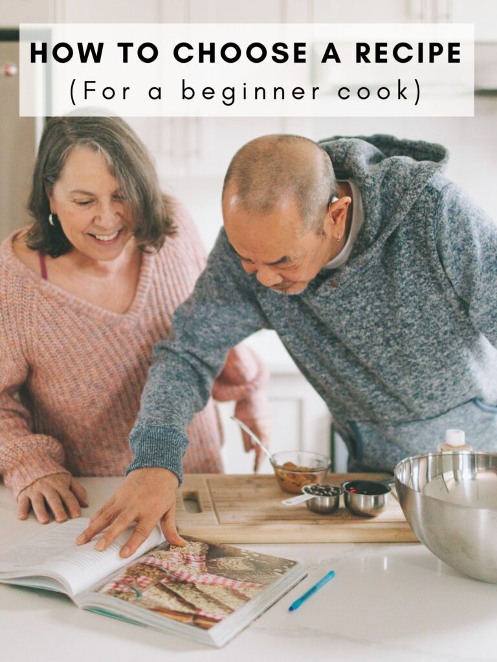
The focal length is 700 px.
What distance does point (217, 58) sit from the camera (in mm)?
2879

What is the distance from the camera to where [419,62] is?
2836mm

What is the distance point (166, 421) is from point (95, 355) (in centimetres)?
29

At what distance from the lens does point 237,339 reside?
4.76ft

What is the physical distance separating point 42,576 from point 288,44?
2.47 m

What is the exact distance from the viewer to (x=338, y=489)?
119 centimetres

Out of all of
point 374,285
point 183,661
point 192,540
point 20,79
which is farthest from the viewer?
point 20,79

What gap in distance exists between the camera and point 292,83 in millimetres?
2895

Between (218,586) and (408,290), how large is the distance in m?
0.61

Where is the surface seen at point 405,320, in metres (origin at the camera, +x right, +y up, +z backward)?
(0.28, 0.02, -1.26)

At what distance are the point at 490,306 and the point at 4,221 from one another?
212 cm

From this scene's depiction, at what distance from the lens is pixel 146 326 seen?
149 centimetres

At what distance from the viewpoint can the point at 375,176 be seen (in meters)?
1.25

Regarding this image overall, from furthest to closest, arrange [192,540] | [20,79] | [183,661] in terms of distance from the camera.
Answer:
[20,79]
[192,540]
[183,661]

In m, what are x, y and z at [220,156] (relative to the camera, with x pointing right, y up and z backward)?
(-0.12, 0.73, -2.91)

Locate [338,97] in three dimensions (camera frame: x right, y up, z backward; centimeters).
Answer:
(37, 96, -287)

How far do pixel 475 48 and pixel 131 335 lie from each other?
2.06m

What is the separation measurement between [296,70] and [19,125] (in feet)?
3.75

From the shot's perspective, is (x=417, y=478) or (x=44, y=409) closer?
(x=417, y=478)

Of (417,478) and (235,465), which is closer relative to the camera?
(417,478)

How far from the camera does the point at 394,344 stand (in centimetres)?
129

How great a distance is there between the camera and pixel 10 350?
1370 millimetres

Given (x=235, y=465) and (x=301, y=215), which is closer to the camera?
(x=301, y=215)
